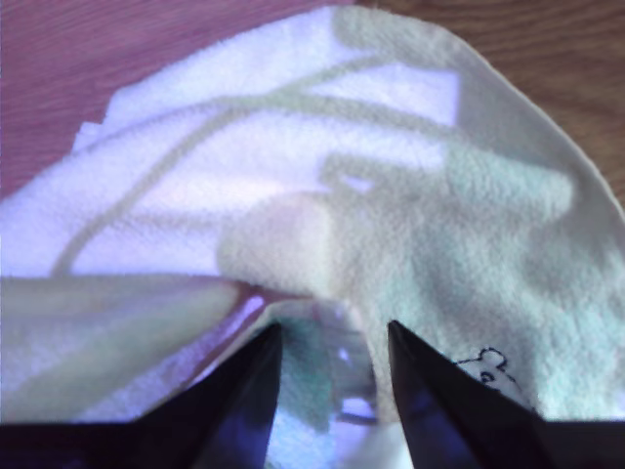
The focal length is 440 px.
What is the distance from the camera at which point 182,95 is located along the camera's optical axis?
0.153 m

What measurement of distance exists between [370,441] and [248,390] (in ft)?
0.178

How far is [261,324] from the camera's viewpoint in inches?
5.34

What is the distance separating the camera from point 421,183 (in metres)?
0.133

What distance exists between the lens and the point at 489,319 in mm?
130

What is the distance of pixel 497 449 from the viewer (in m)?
0.065

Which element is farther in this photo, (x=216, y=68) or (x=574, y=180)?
(x=216, y=68)

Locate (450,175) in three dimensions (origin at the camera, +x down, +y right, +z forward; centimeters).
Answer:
(-1.9, 3.8, 12.9)

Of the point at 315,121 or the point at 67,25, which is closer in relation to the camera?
the point at 315,121

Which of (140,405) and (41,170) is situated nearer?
(140,405)

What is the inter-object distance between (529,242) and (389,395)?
6.1 centimetres

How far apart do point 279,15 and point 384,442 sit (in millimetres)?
143

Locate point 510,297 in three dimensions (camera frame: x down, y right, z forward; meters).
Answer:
(0.017, 0.055, 0.128)

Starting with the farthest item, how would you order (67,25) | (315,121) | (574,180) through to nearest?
(67,25) > (315,121) > (574,180)

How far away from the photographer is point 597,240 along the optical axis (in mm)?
123

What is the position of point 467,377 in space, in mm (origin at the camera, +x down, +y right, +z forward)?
(30, 32, 96)

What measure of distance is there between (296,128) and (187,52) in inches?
2.27

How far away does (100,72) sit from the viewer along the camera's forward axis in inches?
6.99

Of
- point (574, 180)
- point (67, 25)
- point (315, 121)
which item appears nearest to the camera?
point (574, 180)

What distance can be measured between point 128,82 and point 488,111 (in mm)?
134

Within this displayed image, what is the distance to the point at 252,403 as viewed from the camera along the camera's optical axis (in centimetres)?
10.0

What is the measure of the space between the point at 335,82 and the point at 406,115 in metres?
0.026

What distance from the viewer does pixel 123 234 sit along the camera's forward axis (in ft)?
0.490
